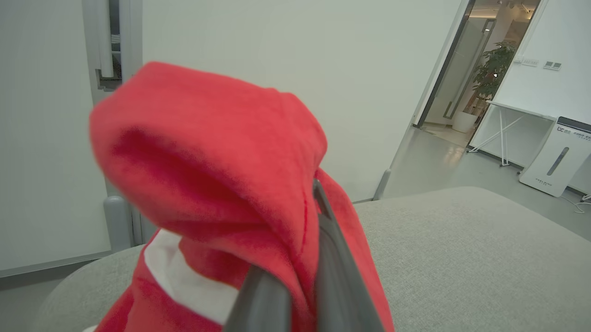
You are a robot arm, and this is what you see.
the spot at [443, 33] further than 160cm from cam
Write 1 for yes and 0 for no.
0
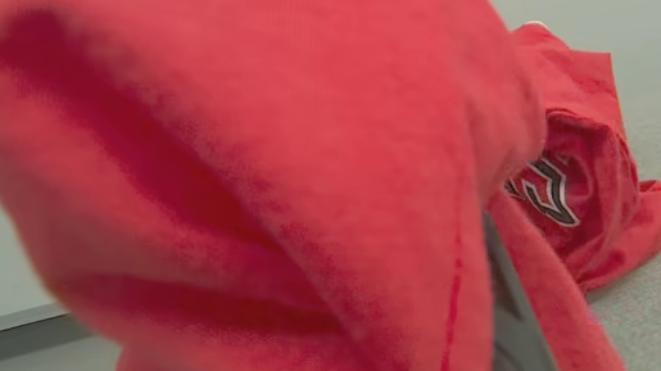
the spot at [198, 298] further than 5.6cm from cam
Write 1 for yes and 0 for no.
1
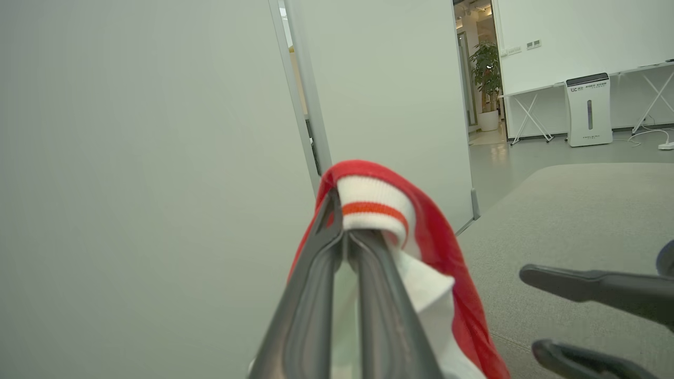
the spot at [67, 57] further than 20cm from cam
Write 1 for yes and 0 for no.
1
